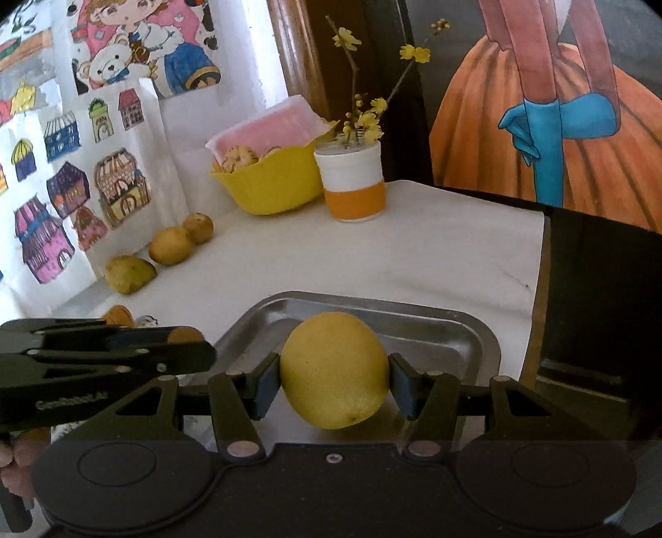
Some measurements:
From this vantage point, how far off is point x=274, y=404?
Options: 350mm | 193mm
193mm
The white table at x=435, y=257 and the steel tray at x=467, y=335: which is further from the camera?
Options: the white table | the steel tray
the white table
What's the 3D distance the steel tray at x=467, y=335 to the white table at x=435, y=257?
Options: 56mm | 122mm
122mm
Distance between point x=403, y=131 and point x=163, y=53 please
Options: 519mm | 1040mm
519mm
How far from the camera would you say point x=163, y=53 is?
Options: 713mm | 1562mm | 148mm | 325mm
325mm
